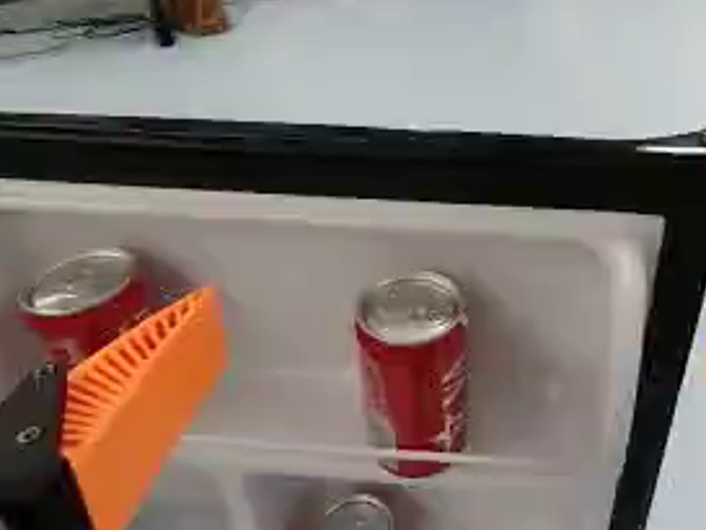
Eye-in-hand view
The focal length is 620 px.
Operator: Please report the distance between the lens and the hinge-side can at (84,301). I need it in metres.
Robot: 0.353 metres
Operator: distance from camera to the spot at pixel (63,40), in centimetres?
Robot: 321.5 centimetres
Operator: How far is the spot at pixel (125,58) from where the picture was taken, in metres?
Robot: 2.932 metres
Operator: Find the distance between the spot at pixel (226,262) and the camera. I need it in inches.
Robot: 14.7 inches
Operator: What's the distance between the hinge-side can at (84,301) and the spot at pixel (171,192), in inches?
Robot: 2.7 inches
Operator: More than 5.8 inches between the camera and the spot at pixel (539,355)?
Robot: yes
